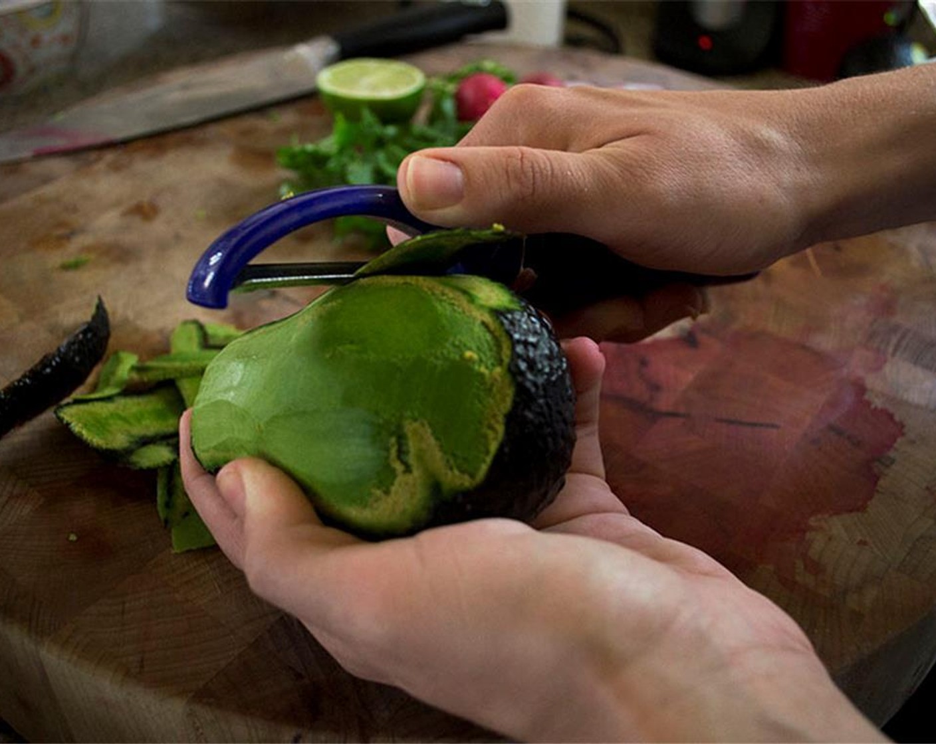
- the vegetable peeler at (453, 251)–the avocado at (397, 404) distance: 5.9 centimetres
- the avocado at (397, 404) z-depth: 39.3 centimetres
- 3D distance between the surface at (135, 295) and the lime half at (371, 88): 18.8 centimetres
